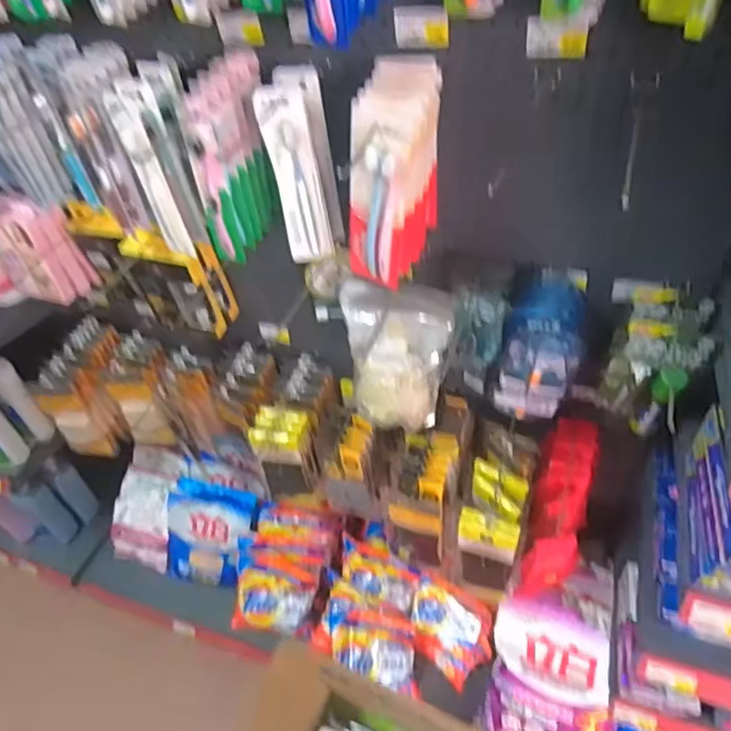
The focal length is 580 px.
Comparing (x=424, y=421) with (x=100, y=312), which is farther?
(x=100, y=312)

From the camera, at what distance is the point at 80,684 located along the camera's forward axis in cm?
161.6

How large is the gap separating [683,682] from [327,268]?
0.737 m

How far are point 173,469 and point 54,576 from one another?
1.437 ft

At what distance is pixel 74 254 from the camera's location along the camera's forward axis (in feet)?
3.496

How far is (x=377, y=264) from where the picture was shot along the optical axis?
71.6 centimetres

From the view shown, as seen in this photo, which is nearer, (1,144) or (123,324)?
(1,144)

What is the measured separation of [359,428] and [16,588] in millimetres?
1142

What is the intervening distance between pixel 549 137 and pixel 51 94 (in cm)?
65.8

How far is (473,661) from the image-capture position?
1150mm

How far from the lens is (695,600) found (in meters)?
0.633

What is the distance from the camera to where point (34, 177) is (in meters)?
0.938

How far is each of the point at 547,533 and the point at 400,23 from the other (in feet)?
2.295

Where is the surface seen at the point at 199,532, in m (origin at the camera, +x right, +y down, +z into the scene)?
(-0.383, 0.385, 1.348)

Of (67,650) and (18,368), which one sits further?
(67,650)

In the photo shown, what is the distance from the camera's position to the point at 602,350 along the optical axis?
0.812 m

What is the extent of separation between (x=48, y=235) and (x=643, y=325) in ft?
3.141

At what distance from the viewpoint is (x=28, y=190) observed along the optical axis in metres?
0.935

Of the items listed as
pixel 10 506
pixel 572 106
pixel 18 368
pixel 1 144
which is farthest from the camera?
pixel 10 506

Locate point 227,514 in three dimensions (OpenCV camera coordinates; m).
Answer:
(-0.316, 0.342, 1.334)

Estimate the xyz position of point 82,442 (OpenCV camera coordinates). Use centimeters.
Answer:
(-59.3, 16.1, 122.2)

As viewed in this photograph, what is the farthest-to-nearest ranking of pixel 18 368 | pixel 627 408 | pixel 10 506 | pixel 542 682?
pixel 10 506
pixel 18 368
pixel 542 682
pixel 627 408

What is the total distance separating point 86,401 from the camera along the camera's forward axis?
3.838ft
